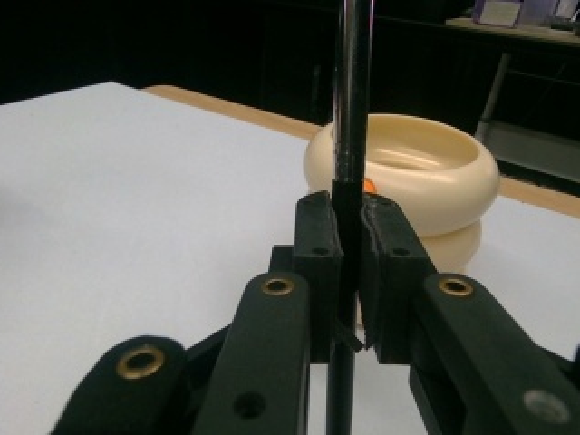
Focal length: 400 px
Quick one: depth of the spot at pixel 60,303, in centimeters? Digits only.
23.7
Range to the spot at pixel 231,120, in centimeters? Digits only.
51.2
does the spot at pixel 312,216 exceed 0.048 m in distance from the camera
Yes
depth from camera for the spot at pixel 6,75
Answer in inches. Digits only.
44.8
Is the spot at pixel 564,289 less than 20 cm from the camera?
No
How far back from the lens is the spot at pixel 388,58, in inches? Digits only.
65.0
